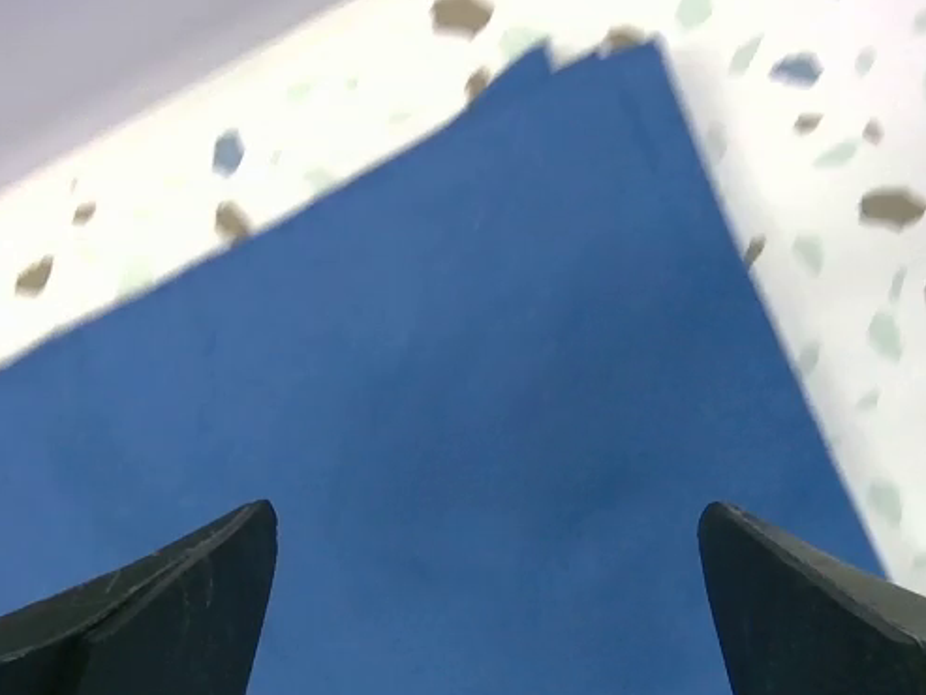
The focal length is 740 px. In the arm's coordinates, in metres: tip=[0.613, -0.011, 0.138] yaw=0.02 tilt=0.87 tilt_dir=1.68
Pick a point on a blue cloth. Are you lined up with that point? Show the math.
Blue cloth: pixel (489, 372)
Spot straight below the gripper: (524, 481)
Offset right in the picture ~ -0.012 m
Offset up in the picture ~ 0.037 m
Picture right, in the arm's axes = (cos(yaw), sin(yaw)) = (cos(0.02), sin(0.02)) = (1.000, 0.020)
Picture up, in the arm's axes = (-sin(yaw), cos(yaw)) = (-0.020, 1.000)
Move = offset right * picture right + offset up * picture up = -0.012 * (1.000, 0.020) + 0.037 * (-0.020, 1.000) = (-0.013, 0.037) m
Target = tip + move = (0.613, -0.011) + (-0.013, 0.037) = (0.600, 0.026) m
Distance to move = sqrt((-0.013)**2 + 0.037**2) = 0.039 m
Lined up (within 0.02 m)? 0.039 >= 0.02, so no
